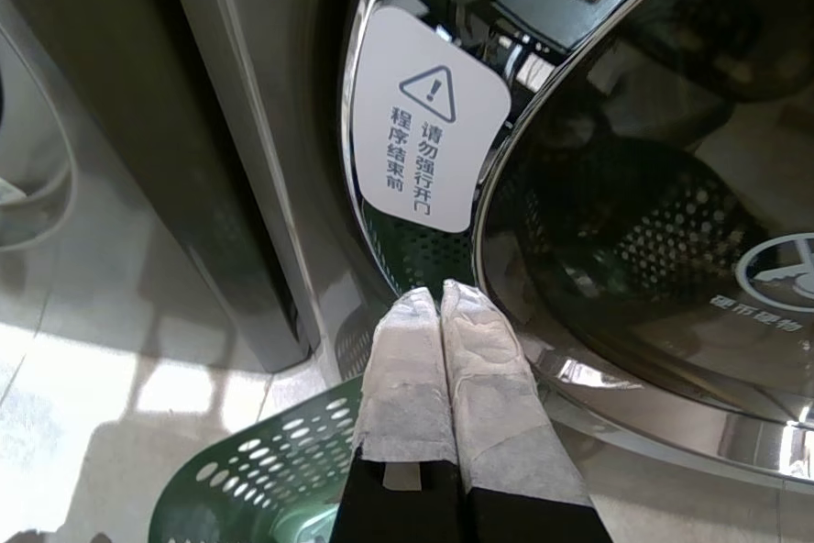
Query: If you stretched a string from the white warning sticker at pixel (429, 94) straight to the green laundry basket at pixel (242, 521), how long would it be?
[A] 51 centimetres
[B] 23 centimetres
[C] 5 centimetres
[D] 11 centimetres
Result: A
Query: closer to camera: the white warning sticker at pixel (429, 94) or the green laundry basket at pixel (242, 521)?
[A] the green laundry basket
[B] the white warning sticker
Result: B
Query: Would the white warning sticker at pixel (429, 94) go between two walls 8.3 centimetres apart?
[A] Yes
[B] No
Result: A
